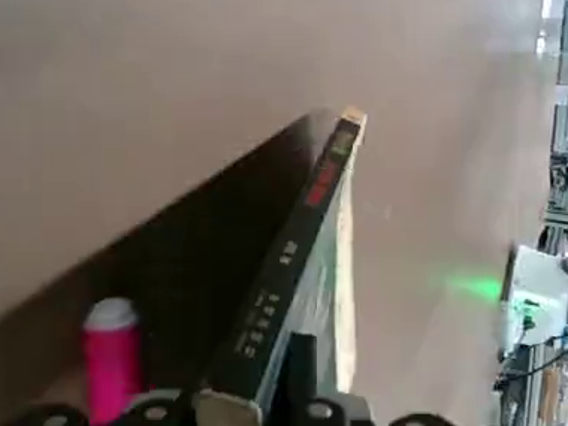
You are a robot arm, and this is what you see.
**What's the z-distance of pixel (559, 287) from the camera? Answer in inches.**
Somewhere near 42.7 inches.

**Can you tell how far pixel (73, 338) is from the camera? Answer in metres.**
Roughly 0.179 metres from the viewpoint.

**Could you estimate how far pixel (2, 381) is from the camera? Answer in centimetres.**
15.9 centimetres from the camera.

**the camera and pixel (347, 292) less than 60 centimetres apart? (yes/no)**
Yes.

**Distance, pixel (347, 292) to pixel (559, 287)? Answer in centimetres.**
The distance is about 95.8 centimetres.

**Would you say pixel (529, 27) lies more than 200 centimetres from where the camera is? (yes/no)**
No.

